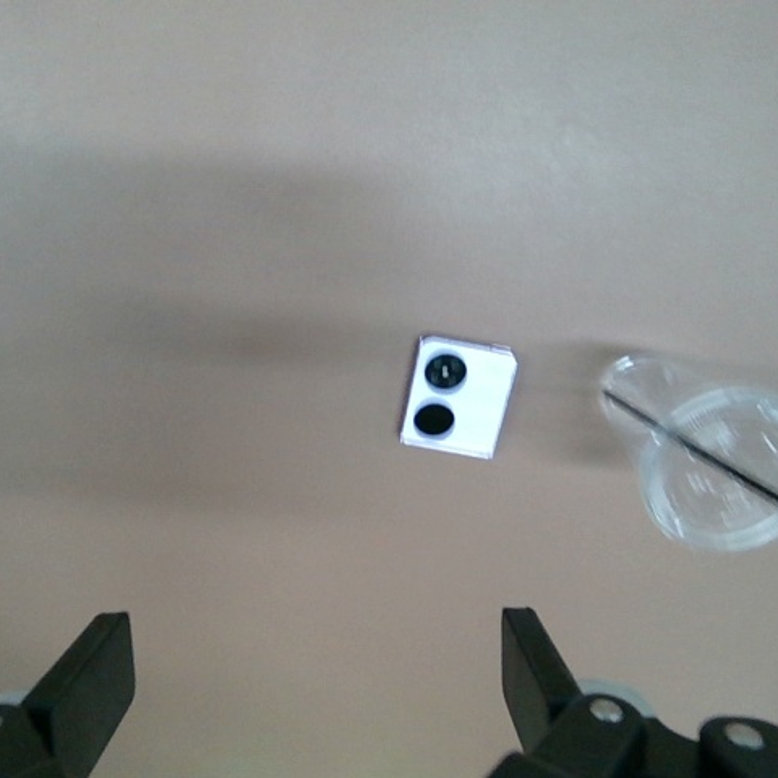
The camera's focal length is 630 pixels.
Question: Where does the black straw sit laterally compared with the fingertips? Tell me briefly.
Answer: Estimate: 22.6 centimeters right.

Question: How far must I push the gripper forward so the fingertips line up with the black straw? Tell me briefly.
Answer: 16.1 centimeters along the approach axis.

